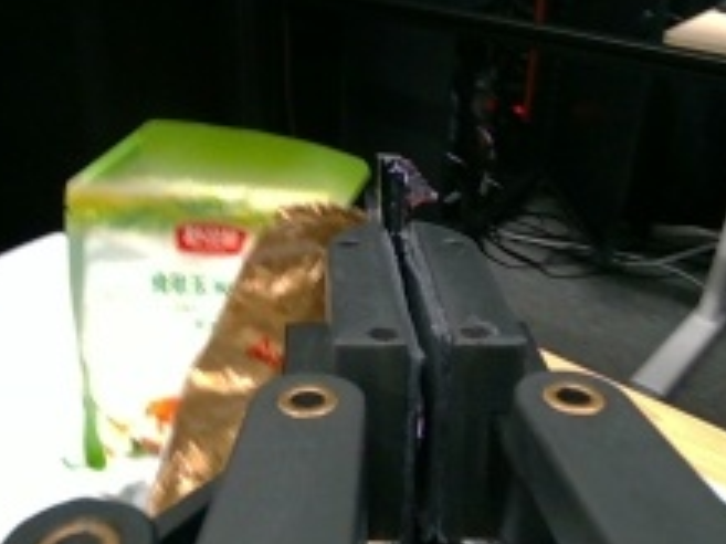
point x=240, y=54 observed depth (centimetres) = 153.2
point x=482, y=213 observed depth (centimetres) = 203.3
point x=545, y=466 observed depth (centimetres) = 6.5
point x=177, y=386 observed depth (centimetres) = 38.6
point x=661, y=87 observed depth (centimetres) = 189.7
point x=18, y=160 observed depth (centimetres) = 133.2
